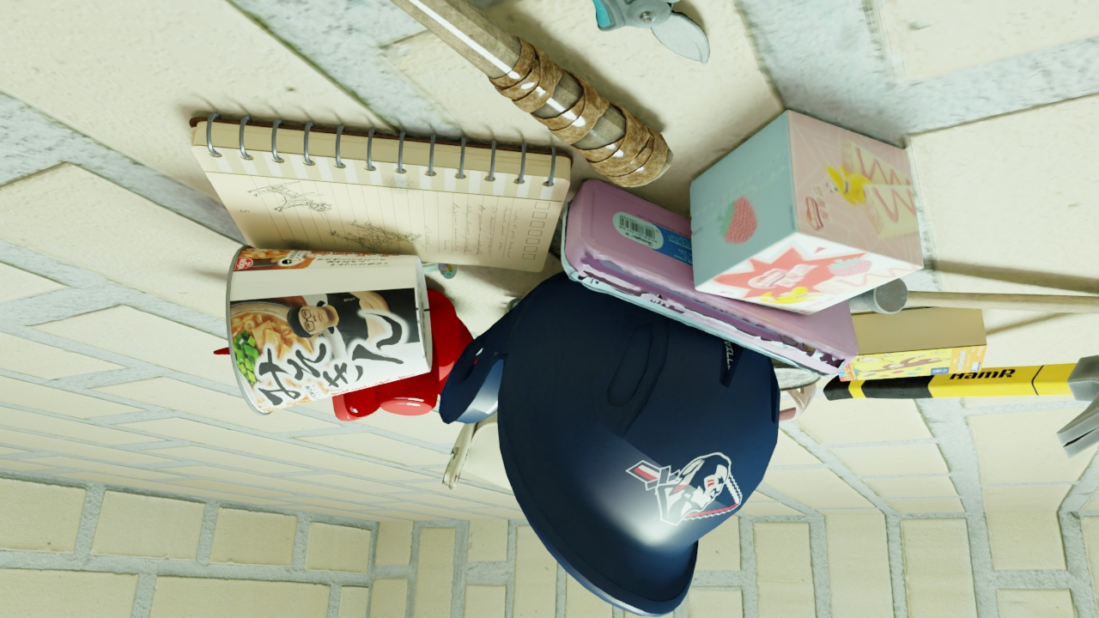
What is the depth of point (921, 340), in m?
0.725
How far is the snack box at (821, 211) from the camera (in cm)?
47.1
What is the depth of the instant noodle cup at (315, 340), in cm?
57.3
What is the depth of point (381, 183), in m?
0.516
